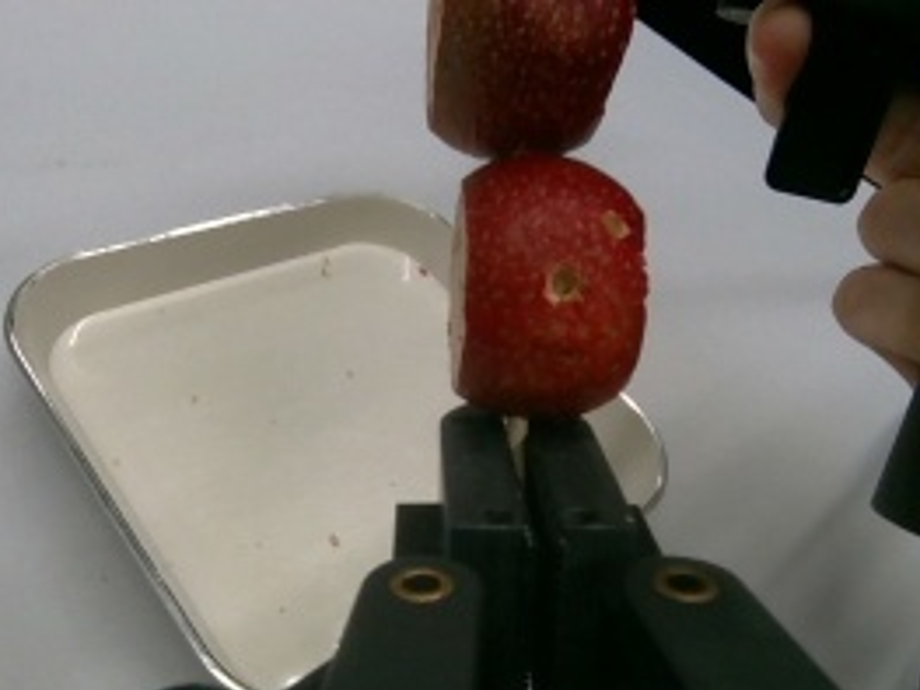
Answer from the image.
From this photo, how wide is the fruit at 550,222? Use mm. Something like 24 mm.
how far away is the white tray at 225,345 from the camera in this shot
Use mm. Depth: 229 mm.
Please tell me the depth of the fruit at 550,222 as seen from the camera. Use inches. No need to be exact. 4 in or so.
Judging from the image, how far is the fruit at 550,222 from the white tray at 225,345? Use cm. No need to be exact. roughly 16 cm
